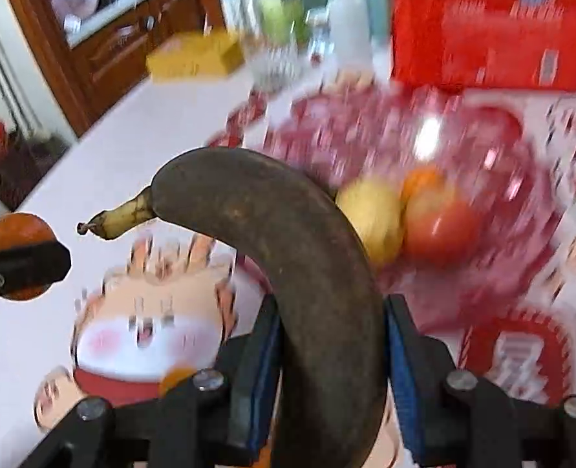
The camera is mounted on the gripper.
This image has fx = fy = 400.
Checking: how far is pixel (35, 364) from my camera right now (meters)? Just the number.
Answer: 0.346
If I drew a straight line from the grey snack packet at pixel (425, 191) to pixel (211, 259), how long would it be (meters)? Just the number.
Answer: no grey snack packet in this image
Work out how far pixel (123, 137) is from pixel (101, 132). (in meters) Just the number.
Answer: 0.071
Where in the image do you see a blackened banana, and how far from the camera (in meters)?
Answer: (306, 293), 0.104 m
